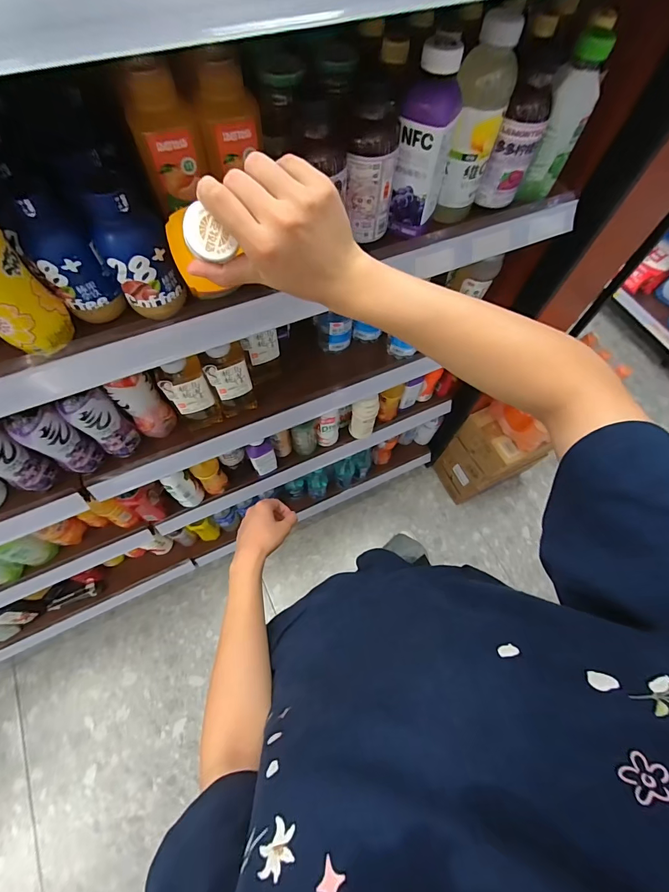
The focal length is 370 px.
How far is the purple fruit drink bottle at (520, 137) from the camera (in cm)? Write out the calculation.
Edges: (550, 47), (490, 209)
Real size ≈ 22.2 cm
Size in the image = √((550 - 490)² + (209 - 47)²) = 173 px
Depth = focal length · real size / size in the image = 370 · 22.2 / 173 = 47.5 cm
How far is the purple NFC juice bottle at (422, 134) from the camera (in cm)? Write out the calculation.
Edges: (449, 32), (397, 233)
Real size ≈ 24.8 cm
Size in the image = √((449 - 397)² + (233 - 32)²) = 208 px
Depth = focal length · real size / size in the image = 370 · 24.8 / 208 = 44.1 cm
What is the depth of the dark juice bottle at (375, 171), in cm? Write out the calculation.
Edges: (378, 81), (364, 244)
Real size ≈ 19.3 cm
Size in the image = √((378 - 364)² + (244 - 81)²) = 164 px
Depth = focal length · real size / size in the image = 370 · 19.3 / 164 = 43.5 cm
